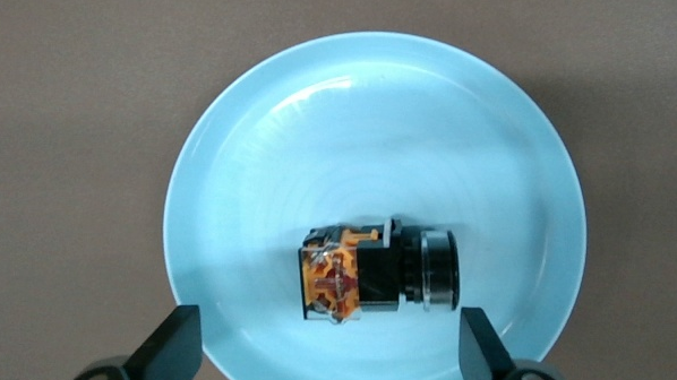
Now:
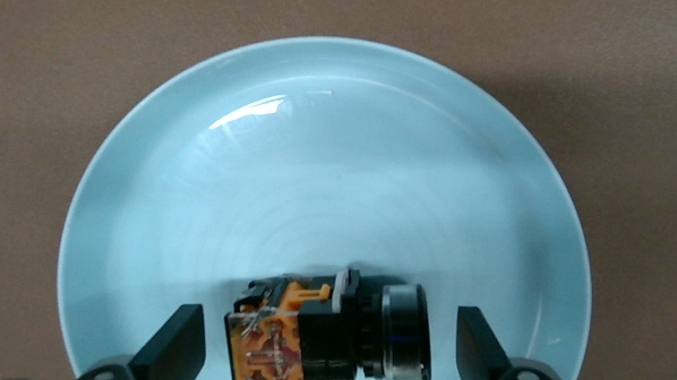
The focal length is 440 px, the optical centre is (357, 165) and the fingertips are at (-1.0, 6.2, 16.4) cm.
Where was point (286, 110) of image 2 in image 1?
[344, 89]
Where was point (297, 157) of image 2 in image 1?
[351, 129]
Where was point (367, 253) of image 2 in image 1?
[406, 208]
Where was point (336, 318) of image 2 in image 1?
[386, 252]
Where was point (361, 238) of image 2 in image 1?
[402, 195]
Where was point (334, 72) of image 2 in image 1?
[384, 60]
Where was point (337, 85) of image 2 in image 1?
[387, 70]
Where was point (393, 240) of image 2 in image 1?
[428, 198]
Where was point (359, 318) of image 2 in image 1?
[403, 253]
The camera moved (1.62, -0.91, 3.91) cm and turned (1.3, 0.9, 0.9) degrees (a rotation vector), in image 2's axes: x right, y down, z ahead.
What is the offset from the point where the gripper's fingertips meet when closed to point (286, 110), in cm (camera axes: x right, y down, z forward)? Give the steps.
In image 1: (344, 89)
Lens distortion: small
With the camera's turn undone = (344, 89) rotated by (-1.3, -0.9, -0.9) degrees = (336, 99)
Shift in x = 336 - 286 = 50 px
Pixels from centre = 336 - 357 = -21 px
Depth = (focal length * move right - pixels from centre * move ahead) / shift = (440 * 1.62 - (-21) * 3.91) / 50 = (712.8 - (-82.11)) / 50 = 794.91 / 50 = 15.9 cm
Right of the camera = (x - centre x) * depth / focal length = (286 - 357) * 15.9 / 440 = -2.6 cm
Down from the camera = (y - centre y) * depth / focal length = (110 - 165) * 15.9 / 440 = -2.0 cm
Offset = (right, down, depth) - fingertips = (-2.6, -2.0, 15.9) - (-1.0, 6.2, 16.4) = (-1.6, -8.2, -0.5) cm
Between the fingers? no
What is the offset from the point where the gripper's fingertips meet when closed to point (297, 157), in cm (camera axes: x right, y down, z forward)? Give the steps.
In image 1: (351, 129)
Lens distortion: small
With the camera's turn undone = (351, 129) rotated by (-1.3, -0.9, -0.9) degrees = (344, 139)
Shift in x = 344 - 297 = 47 px
Pixels from centre = 344 - 357 = -13 px
Depth = (focal length * move right - pixels from centre * move ahead) / shift = (440 * 1.62 - (-13) * 3.91) / 47 = (712.8 - (-50.83)) / 47 = 763.63 / 47 = 16.2 cm
Right of the camera = (x - centre x) * depth / focal length = (297 - 357) * 16.2 / 440 = -2.2 cm
Down from the camera = (y - centre y) * depth / focal length = (157 - 165) * 16.2 / 440 = -0.3 cm
Offset = (right, down, depth) - fingertips = (-2.2, -0.3, 16.2) - (-1.0, 6.2, 16.4) = (-1.2, -6.5, -0.2) cm
Between the fingers? no
